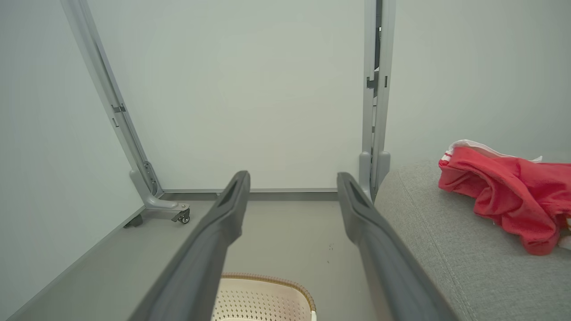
In the real scene, the cushion at (446, 250) and pixel (200, 106) are separated by 84.5cm, point to point.
The vector from pixel (317, 142) to pixel (69, 30) has a length of 90.3cm.
Pixel (384, 116) lies at a distance from pixel (233, 46) of about 56.4cm.
